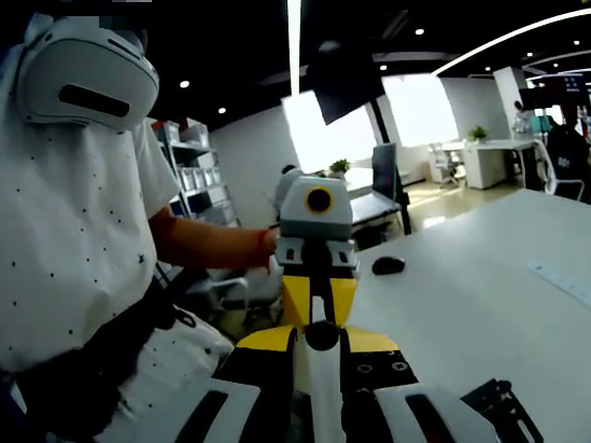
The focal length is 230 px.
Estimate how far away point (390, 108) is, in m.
4.308
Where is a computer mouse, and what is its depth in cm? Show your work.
Position in the image: (389, 265)
Edge pixels: (371, 266), (404, 266)
Span in the image = 404 − 371 = 33 px
True span ≈ 9.7 cm
Depth = focal length × true span / span in the image = 230 × 9.7 / 33 = 67.6 cm
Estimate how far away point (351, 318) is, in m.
0.500
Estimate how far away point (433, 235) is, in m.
0.754
